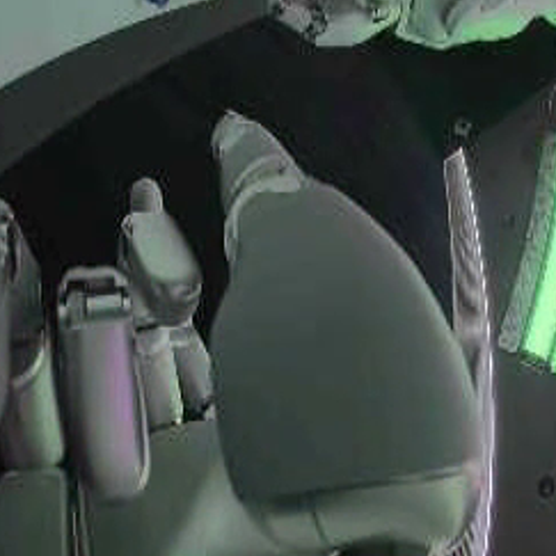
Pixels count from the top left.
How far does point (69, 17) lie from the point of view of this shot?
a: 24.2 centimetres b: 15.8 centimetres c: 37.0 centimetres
b: 15.8 centimetres
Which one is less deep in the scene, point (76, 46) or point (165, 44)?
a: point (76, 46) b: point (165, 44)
a: point (76, 46)
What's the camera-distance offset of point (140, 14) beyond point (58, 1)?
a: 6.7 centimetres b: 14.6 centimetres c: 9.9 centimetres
c: 9.9 centimetres
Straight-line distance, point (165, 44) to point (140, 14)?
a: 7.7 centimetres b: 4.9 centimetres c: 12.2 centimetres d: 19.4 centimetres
c: 12.2 centimetres
